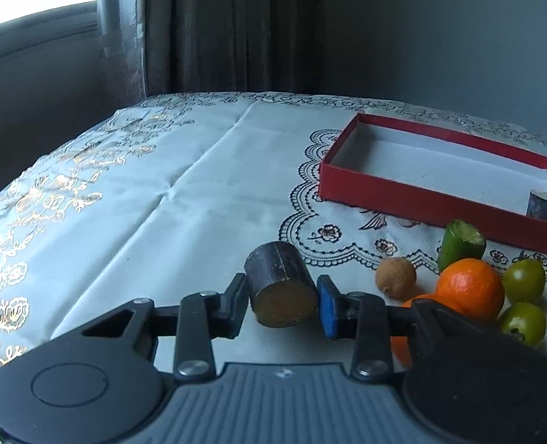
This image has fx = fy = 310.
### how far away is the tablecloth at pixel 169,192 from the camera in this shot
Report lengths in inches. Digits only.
11.1

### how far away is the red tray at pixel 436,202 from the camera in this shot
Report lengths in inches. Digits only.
8.7

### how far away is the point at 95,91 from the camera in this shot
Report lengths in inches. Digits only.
26.3

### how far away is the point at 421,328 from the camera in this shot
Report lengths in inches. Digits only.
3.1

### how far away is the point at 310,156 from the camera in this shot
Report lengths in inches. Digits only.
13.7

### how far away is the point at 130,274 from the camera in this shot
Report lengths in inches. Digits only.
7.7

